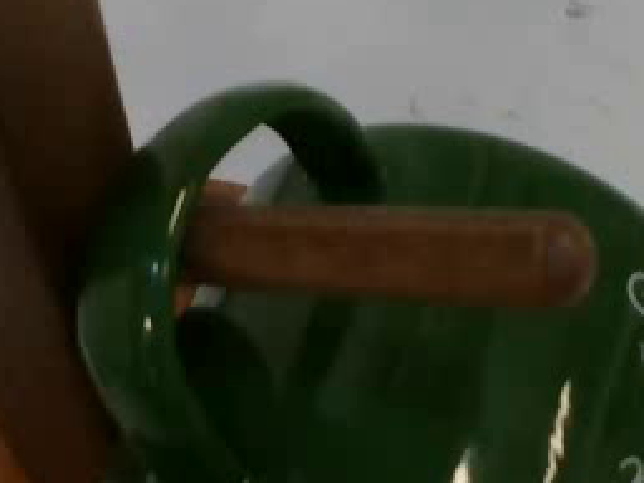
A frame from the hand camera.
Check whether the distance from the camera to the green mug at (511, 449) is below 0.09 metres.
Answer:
no
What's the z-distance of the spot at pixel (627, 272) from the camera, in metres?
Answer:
0.196
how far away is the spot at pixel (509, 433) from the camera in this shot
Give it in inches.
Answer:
7.1
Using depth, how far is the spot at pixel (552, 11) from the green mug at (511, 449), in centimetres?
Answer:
21.1
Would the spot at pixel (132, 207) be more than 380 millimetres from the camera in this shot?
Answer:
no
